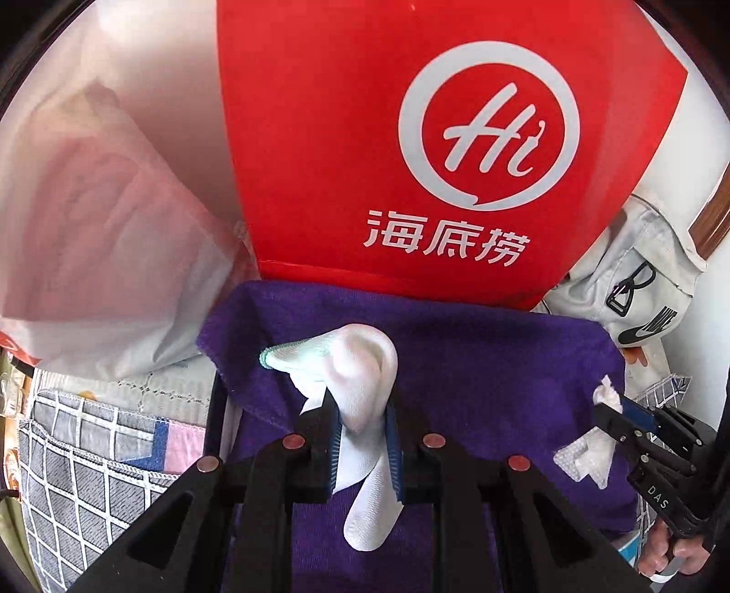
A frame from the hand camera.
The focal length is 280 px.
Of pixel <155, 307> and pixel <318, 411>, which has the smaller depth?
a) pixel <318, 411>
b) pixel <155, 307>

a

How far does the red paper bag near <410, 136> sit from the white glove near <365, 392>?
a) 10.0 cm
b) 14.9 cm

a

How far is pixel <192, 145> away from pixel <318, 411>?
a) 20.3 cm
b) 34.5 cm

a

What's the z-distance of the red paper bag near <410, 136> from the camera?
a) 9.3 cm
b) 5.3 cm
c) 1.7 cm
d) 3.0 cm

a

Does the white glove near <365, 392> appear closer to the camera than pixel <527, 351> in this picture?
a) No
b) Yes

b

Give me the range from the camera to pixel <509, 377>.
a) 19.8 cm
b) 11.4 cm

a

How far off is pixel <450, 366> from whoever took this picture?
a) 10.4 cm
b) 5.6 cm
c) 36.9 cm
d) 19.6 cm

d

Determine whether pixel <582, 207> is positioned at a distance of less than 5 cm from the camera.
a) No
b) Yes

a

